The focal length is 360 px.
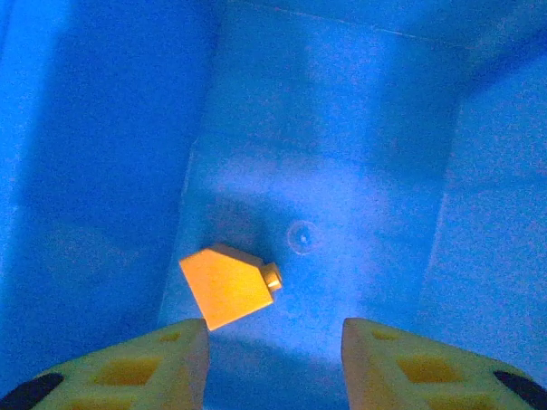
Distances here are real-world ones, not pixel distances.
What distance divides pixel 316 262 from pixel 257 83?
0.309 feet

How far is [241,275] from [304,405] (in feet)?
0.265

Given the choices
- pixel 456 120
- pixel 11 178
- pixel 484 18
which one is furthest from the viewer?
pixel 456 120

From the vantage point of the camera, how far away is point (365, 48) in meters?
0.178

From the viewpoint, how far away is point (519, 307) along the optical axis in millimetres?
115

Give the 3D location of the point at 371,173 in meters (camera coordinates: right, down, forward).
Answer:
(0.049, -0.016, 0.177)

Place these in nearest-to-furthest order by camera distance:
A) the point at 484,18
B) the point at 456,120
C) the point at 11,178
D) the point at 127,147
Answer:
1. the point at 11,178
2. the point at 127,147
3. the point at 484,18
4. the point at 456,120

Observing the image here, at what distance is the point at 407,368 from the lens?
0.234ft

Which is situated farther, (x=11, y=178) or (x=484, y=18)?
(x=484, y=18)

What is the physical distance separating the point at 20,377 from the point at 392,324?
152 millimetres

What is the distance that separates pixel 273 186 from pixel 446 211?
0.086 metres

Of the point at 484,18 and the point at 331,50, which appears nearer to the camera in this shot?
the point at 484,18

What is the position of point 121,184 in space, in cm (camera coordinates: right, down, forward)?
(-4.6, -0.6, 10.7)

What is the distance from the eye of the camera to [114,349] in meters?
0.072

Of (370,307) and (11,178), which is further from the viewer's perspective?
(370,307)

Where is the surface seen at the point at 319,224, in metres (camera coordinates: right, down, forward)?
(0.023, 0.010, 0.176)

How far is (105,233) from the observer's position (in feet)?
0.341

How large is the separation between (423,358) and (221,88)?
0.150m

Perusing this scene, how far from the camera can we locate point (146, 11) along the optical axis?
0.098 meters

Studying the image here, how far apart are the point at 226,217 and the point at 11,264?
11.1 centimetres

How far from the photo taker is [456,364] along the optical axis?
0.217 feet

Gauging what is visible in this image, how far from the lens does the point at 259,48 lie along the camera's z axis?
0.178 metres

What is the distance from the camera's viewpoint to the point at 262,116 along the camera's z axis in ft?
0.582
